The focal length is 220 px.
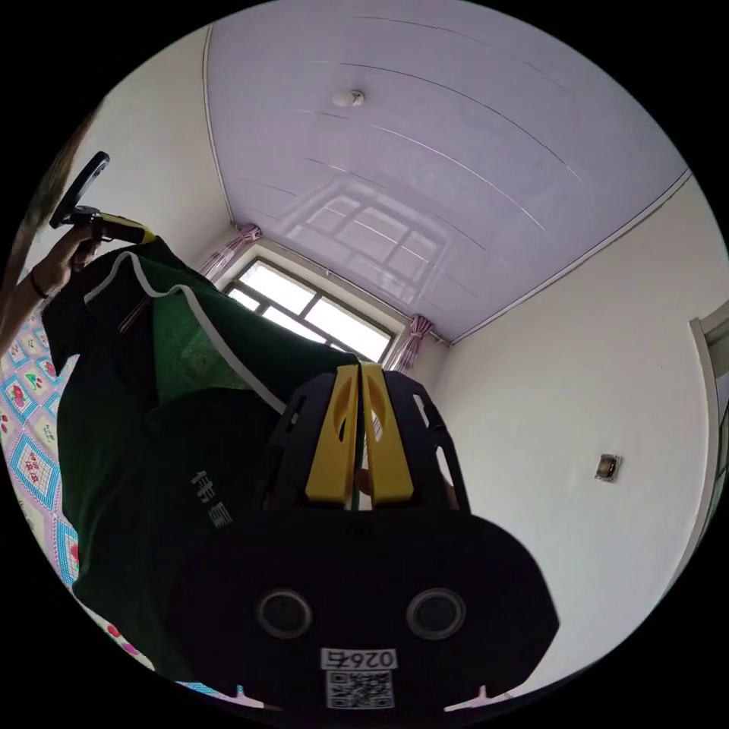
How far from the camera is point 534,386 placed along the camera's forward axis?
1100mm

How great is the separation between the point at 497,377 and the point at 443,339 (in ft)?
4.091

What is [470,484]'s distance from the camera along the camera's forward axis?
3.854 ft

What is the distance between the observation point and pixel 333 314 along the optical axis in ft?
9.069

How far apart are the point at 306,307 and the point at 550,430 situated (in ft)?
9.084

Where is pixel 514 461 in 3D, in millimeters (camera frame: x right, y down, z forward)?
(834, 501, 972)

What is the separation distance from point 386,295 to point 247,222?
7.388 feet

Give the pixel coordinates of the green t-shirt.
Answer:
(152, 410)

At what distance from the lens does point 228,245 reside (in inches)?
88.04

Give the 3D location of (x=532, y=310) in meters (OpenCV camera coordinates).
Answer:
(1.378, -0.506, 1.413)

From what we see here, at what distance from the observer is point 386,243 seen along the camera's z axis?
1.866 m

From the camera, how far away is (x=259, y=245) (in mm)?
2467

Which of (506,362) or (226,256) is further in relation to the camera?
(226,256)

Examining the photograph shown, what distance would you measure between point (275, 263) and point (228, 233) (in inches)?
37.52

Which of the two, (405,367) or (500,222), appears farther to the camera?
(405,367)

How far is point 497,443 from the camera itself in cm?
117.2

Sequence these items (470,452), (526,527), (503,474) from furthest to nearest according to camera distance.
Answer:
(470,452)
(503,474)
(526,527)

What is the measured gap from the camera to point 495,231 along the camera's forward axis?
125.4cm
